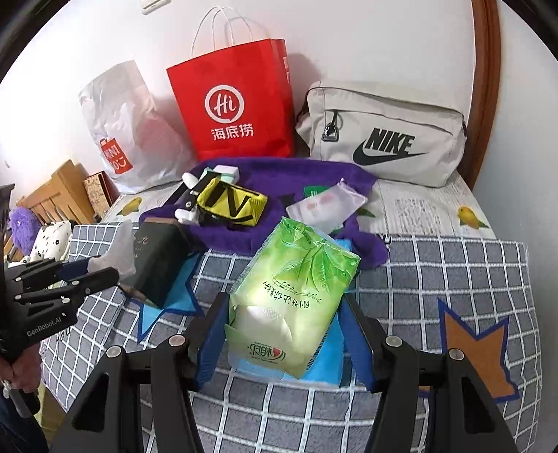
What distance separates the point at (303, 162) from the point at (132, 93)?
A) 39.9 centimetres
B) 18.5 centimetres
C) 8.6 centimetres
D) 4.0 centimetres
A)
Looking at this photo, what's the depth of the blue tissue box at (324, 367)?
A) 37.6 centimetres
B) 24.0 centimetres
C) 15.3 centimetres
C)
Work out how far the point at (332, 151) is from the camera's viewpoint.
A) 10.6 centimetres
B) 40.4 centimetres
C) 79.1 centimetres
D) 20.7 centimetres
B)
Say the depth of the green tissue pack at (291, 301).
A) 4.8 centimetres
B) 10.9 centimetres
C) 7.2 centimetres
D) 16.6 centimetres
B)
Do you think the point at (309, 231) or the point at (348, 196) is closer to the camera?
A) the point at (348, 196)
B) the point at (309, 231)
B)
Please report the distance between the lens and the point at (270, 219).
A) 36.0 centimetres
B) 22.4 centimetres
A)
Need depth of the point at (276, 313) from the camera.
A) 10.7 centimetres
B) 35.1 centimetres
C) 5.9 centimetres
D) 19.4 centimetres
A)
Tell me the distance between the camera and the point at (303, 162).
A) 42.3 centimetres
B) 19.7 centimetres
A)
